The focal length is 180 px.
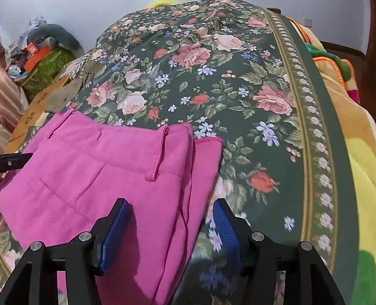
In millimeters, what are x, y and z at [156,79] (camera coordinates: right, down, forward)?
(-49, -118, 263)

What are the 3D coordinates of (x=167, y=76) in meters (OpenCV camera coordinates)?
(-0.031, -0.121, 0.260)

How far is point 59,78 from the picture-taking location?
75.6 cm

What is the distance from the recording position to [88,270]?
0.047m

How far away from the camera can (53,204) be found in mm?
112

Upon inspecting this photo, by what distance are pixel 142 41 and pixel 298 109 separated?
12.74 inches

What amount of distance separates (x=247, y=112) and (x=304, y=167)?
82 millimetres

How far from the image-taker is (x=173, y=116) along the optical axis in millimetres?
209

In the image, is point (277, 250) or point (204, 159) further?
point (204, 159)

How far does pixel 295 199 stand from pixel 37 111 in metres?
0.898

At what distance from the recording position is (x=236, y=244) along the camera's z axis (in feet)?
0.232

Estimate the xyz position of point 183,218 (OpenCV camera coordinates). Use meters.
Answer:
(-0.002, 0.043, 0.110)

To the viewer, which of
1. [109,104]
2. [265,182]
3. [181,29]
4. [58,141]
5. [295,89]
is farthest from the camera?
[181,29]

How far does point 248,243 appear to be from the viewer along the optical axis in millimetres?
71

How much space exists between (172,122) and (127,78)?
0.148 metres

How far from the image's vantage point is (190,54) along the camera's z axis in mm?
267

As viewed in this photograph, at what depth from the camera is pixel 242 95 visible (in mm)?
196

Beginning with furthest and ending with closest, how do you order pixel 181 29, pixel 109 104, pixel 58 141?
pixel 181 29
pixel 109 104
pixel 58 141

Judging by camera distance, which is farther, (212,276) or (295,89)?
(295,89)

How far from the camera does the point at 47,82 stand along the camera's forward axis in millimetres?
1080

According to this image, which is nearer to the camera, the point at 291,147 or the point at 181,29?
the point at 291,147

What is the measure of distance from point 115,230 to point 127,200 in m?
0.038

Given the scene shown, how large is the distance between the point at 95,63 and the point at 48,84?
45.08 inches
